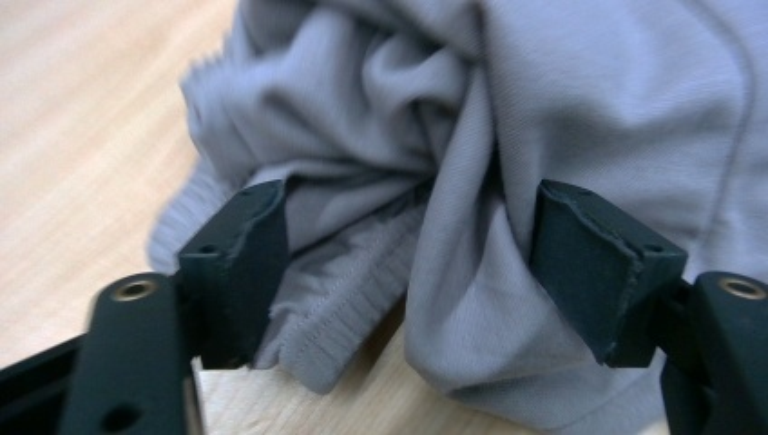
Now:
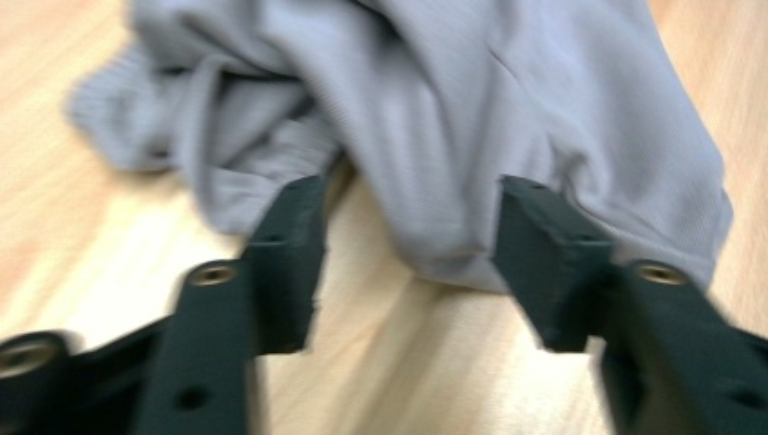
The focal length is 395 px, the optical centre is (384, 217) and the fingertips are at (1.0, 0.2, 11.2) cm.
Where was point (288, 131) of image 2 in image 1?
[366, 232]
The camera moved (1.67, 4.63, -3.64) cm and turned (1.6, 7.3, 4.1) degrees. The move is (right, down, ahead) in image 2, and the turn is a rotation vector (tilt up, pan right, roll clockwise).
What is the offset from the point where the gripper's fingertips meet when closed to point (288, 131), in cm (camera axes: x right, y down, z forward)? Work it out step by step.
Same point in image 1: (366, 232)
Lens distortion: small
With the camera's turn undone = (366, 232) rotated by (-1.6, -7.3, -4.1) degrees = (317, 246)
Shift in y = 246 − 131 = 115 px
Pixels from centre = 246 − 217 = 29 px
Depth = (focal length × move down − pixels from centre × move ahead) ÷ shift = (395 × 4.63 − 29 × (-3.64)) ÷ 115 = (1828.85 − (-105.56)) ÷ 115 = 1934.41 ÷ 115 = 16.8 cm
Right of the camera = (x − centre x) × depth ÷ focal length = (288 − 384) × 16.8 ÷ 395 = -4.1 cm
Down from the camera = (y − centre y) × depth ÷ focal length = (131 − 217) × 16.8 ÷ 395 = -3.7 cm
From the fingertips = (right, down, depth) − fingertips = (-4.1, -3.7, 16.8) − (1.0, 0.2, 11.2) = (-5.1, -3.9, 5.6) cm
Would the fingertips close on that exact spot? no
